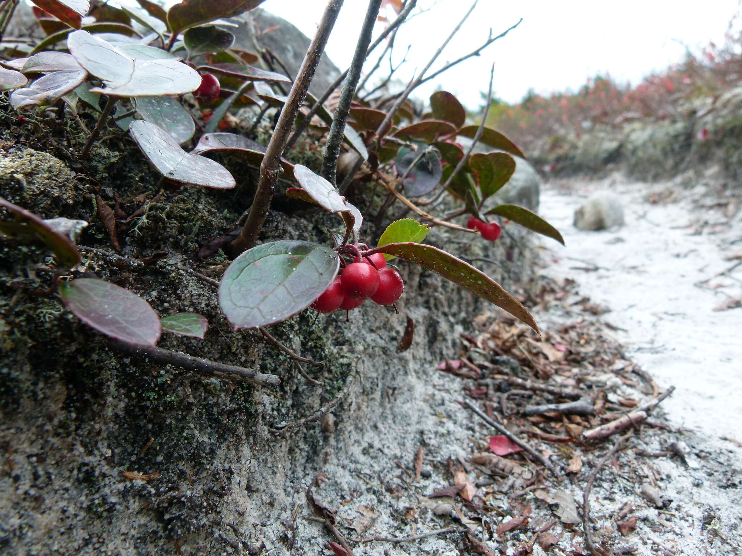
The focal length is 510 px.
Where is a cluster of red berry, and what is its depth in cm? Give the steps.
Position in the image: (361, 285)
Opposite edges: (312, 304), (398, 273)
Size in the image = √((398 − 312)² + (304 − 273)²) = 91 px
Actual size ≈ 2.4 cm
Depth = focal length × actual size / size in the image = 510 × 2.4 / 91 = 13.5 cm
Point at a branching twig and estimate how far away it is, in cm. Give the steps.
Position in the image: (192, 362)
Opposite edges: (107, 345), (280, 382)
Size in the image = √((280 − 107)² + (382 − 345)²) = 177 px
Actual size ≈ 4.7 cm
Depth = focal length × actual size / size in the image = 510 × 4.7 / 177 = 13.5 cm
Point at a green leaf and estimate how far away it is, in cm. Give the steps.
Position in the image: (461, 276)
Opposite edges: (391, 243), (538, 326)
Size in the image = √((538 − 391)² + (326 − 243)²) = 169 px
Actual size ≈ 4.1 cm
Depth = focal length × actual size / size in the image = 510 × 4.1 / 169 = 12.4 cm
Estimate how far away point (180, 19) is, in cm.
18.0
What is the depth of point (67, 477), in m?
0.125
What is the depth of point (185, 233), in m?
0.172
